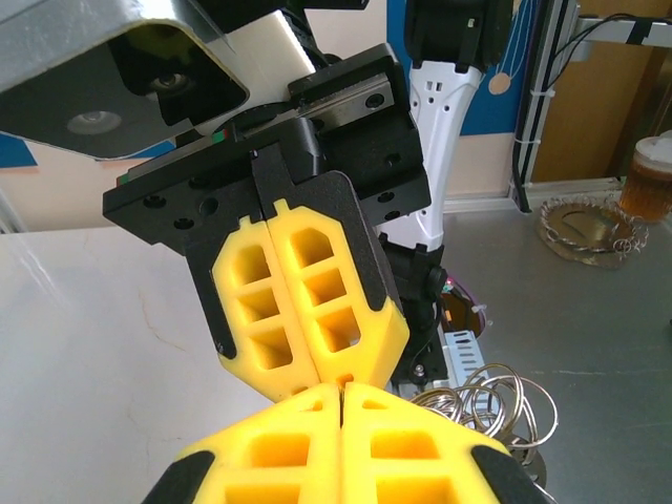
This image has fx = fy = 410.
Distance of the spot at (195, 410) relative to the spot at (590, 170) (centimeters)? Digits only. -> 103.6
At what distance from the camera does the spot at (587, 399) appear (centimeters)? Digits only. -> 47.0
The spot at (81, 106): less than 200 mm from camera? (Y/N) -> Y
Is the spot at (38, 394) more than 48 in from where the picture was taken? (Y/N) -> N
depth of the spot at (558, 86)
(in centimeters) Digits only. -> 88.5
